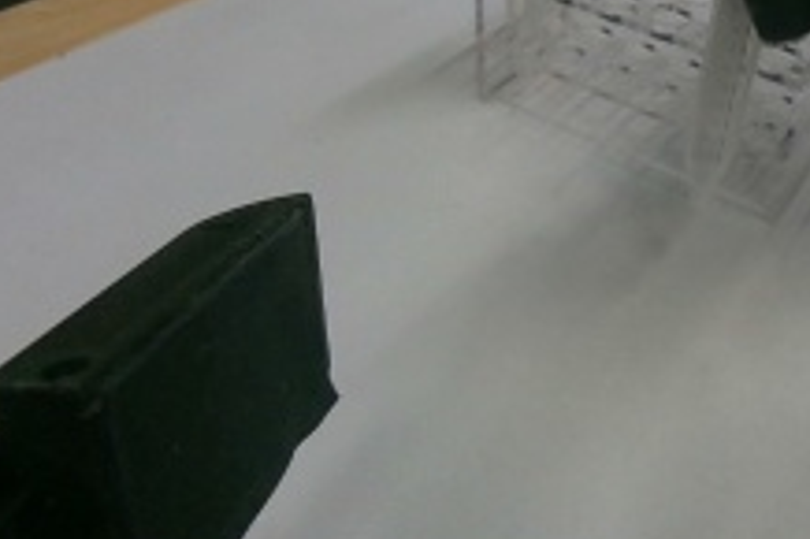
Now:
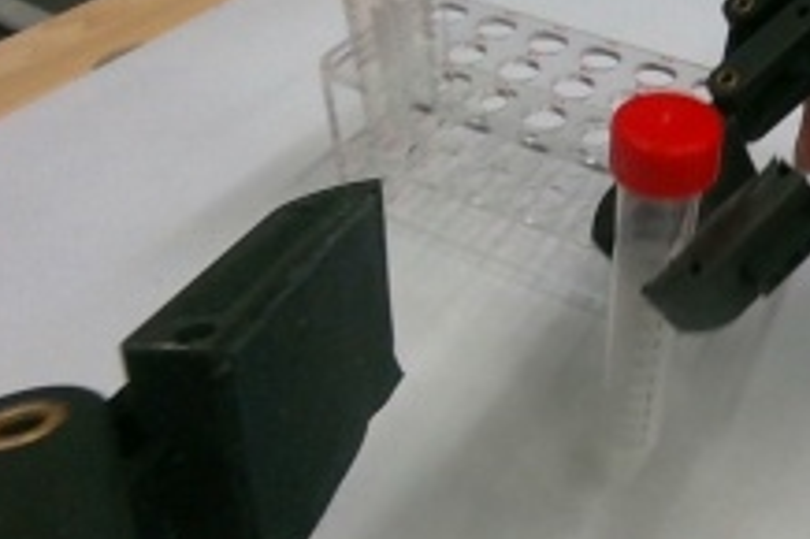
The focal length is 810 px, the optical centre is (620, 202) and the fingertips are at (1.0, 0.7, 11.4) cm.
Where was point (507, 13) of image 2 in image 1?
out of view
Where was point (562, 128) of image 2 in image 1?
[686, 25]
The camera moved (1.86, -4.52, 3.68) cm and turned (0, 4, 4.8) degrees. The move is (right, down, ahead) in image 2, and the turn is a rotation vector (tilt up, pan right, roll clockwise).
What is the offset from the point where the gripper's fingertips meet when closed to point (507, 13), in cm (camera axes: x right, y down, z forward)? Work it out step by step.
Match in image 1: out of view, so can't triangulate
Depth ≈ 34.8 cm
Right of the camera = (x - centre x) × depth / focal length = (507 - 620) × 34.8 / 810 = -4.9 cm
Down from the camera = (y - centre y) × depth / focal length = (13 - 202) × 34.8 / 810 = -8.1 cm
Offset = (right, down, depth) - fingertips = (-4.9, -8.1, 34.8) - (1.0, 0.7, 11.4) = (-5.9, -8.8, 23.4) cm
If I closed now, would that point be between the fingertips? no
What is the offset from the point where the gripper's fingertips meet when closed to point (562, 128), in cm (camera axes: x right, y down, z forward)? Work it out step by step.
Match in image 1: (686, 25)
Lens distortion: small
With the camera's turn undone = (686, 25) rotated by (0, -4, -4.8) degrees = (614, 23)
Shift in y = 23 - 128 = -105 px
Pixels from centre = 23 - 202 = -179 px
Depth = (focal length × move down - pixels from centre × move ahead) / shift = (810 × (-4.52) - (-179) × 3.68) / (-105) = (-3661.2 - (-658.72)) / (-105) = -3002.48 / (-105) = 28.6 cm
Right of the camera = (x - centre x) × depth / focal length = (562 - 620) × 28.6 / 810 = -2.0 cm
Down from the camera = (y - centre y) × depth / focal length = (128 - 202) × 28.6 / 810 = -2.6 cm
Offset = (right, down, depth) - fingertips = (-2.0, -2.6, 28.6) - (1.0, 0.7, 11.4) = (-3.0, -3.3, 17.2) cm
If I closed now, would that point be between the fingertips? no
